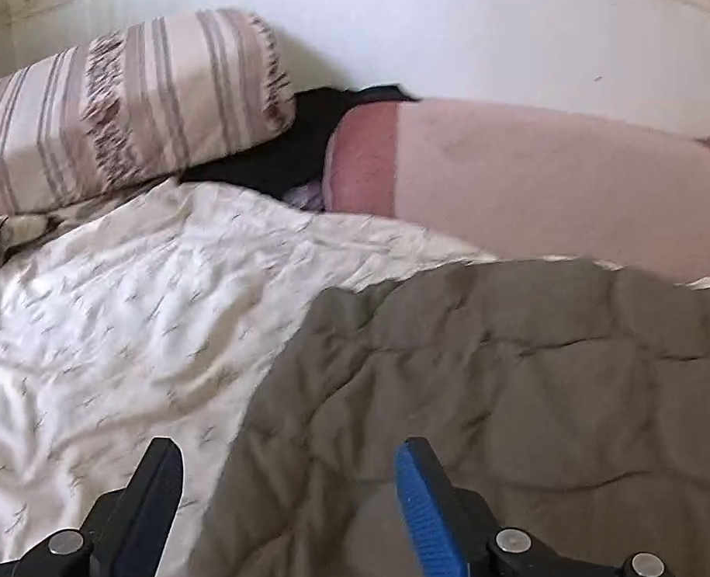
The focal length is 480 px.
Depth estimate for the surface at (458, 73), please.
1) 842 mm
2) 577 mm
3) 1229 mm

1) 842 mm

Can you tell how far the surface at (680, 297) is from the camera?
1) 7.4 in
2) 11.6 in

2) 11.6 in

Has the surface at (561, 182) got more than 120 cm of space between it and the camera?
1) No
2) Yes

1) No

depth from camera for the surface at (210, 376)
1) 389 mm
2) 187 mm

1) 389 mm

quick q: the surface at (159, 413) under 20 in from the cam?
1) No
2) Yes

2) Yes

